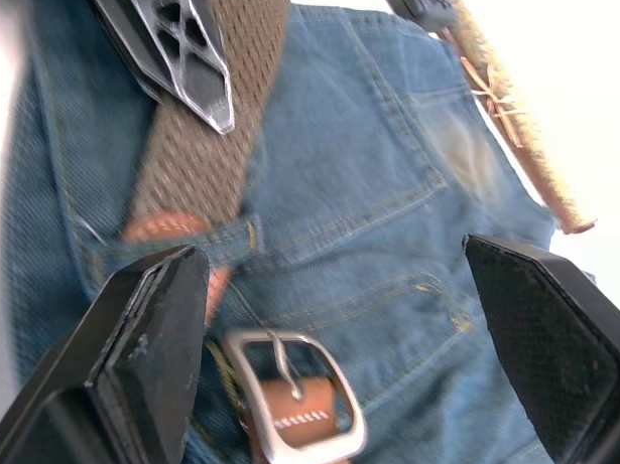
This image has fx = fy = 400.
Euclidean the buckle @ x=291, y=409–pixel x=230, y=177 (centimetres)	7.9
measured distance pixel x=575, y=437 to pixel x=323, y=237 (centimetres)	12.2
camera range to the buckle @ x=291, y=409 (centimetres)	10.9
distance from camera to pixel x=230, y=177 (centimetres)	14.2
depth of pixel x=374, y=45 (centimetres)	30.2
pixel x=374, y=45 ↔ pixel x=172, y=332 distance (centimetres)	29.0
